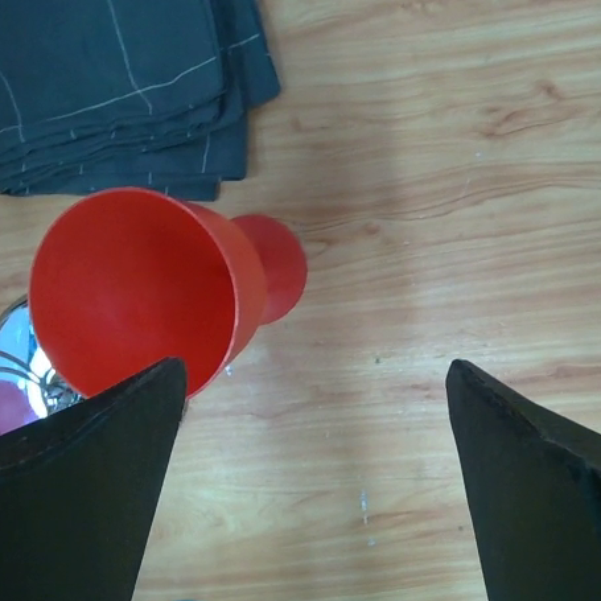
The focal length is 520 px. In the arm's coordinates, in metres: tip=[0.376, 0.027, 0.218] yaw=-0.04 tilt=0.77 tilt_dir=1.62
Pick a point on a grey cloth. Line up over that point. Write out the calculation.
Grey cloth: at (93, 91)
Where the gripper would land: (351, 304)
Gap right in the image ~ -0.164 m
Gap up in the image ~ 0.136 m
Image right, in the arm's axes = (cos(yaw), sin(yaw)) = (cos(-0.04), sin(-0.04)) = (0.999, -0.040)
Image up, in the arm's axes = (-sin(yaw), cos(yaw)) = (0.040, 0.999)
Move = gap right * image right + gap up * image up = -0.164 * (0.999, -0.040) + 0.136 * (0.040, 0.999) = (-0.158, 0.142) m
New position = tip + move = (0.376, 0.027) + (-0.158, 0.142) = (0.218, 0.169) m
Length of the move = sqrt((-0.158)**2 + 0.142**2) = 0.212 m
Lined up already (within 0.02 m)? 0.212 >= 0.02, so no
